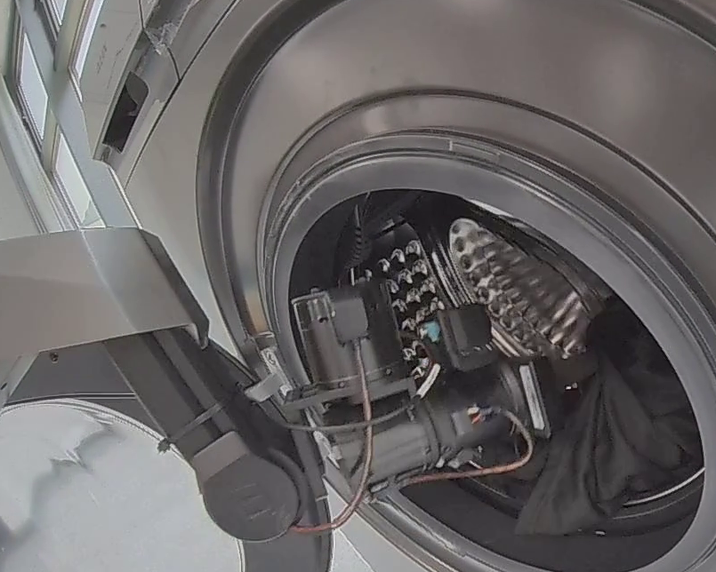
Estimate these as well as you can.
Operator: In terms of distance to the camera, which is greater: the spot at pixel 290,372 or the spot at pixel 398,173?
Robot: The spot at pixel 290,372 is more distant.
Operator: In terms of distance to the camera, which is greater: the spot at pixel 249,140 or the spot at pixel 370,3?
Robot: The spot at pixel 249,140 is more distant.
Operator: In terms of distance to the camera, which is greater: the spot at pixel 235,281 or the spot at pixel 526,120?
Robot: The spot at pixel 235,281 is more distant.
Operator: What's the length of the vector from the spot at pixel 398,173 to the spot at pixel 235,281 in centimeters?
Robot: I get 20.3 centimeters.
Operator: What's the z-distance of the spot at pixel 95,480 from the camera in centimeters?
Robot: It's roughly 33.5 centimeters from the lens.
